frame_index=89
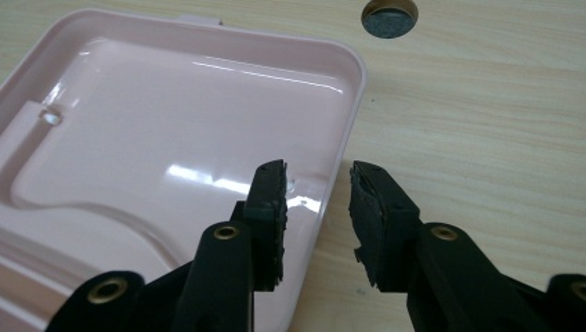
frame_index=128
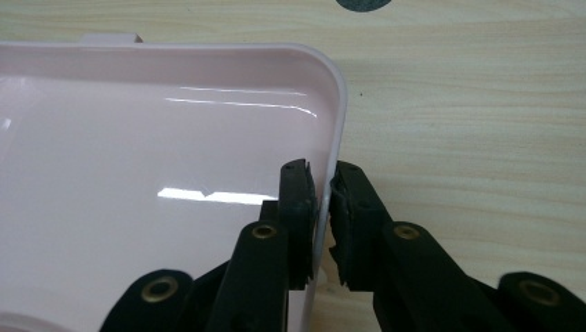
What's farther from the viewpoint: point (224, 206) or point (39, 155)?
Point (39, 155).

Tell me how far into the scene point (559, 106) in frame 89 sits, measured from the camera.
22.1 cm.

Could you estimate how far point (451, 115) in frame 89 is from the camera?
23.6 cm.

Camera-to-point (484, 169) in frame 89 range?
22.0 cm.

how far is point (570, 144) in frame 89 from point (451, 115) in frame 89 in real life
8.0 cm.

